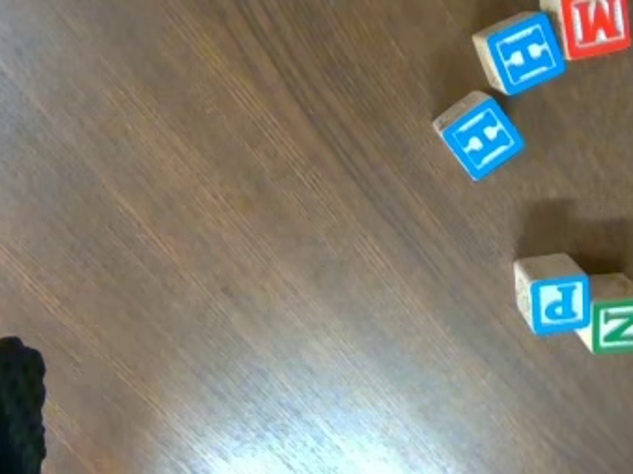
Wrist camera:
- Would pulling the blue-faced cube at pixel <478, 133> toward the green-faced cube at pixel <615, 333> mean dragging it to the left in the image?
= no
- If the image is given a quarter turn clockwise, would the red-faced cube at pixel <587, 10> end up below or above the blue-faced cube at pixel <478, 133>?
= below
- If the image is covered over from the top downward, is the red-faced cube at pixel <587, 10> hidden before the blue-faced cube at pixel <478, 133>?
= yes
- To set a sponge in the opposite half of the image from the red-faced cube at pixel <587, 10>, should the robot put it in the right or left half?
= left
